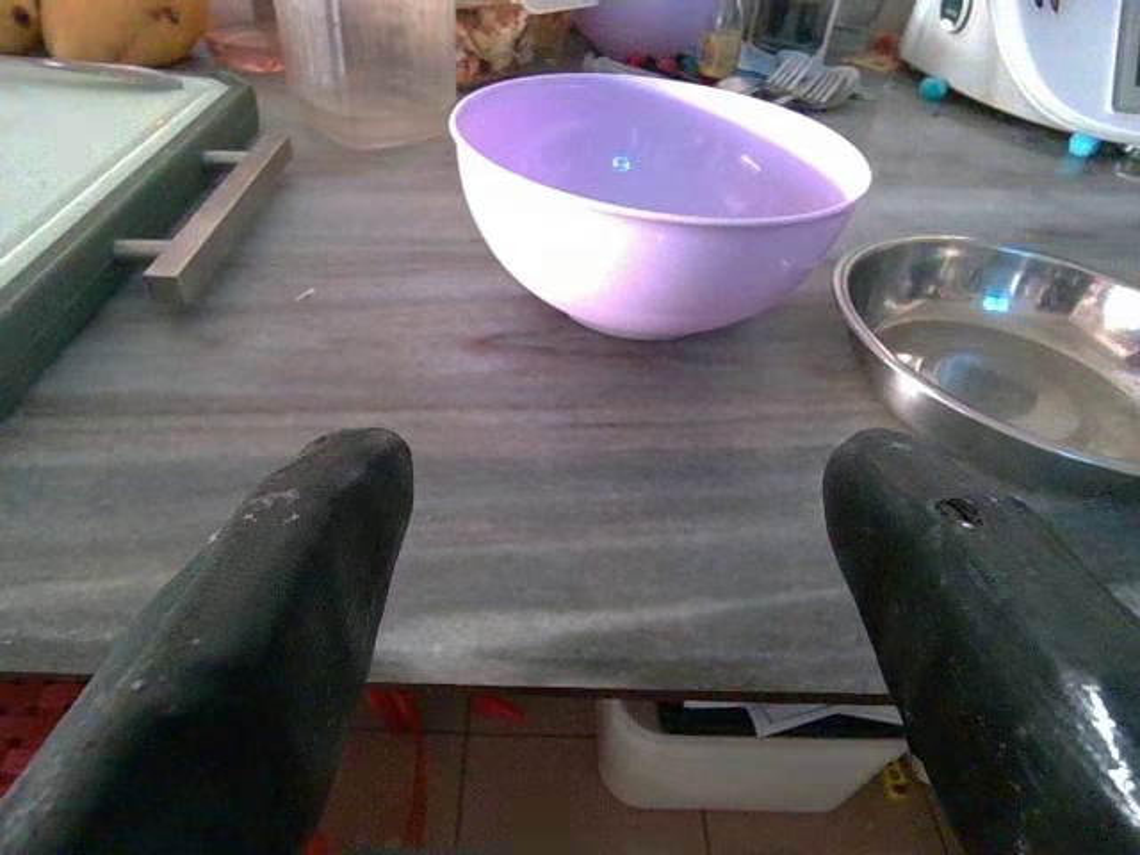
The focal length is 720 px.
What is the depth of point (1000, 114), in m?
0.55
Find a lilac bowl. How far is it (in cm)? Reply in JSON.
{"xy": [731, 223], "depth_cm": 18.8}
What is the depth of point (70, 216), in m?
0.24
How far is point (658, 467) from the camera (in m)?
0.20
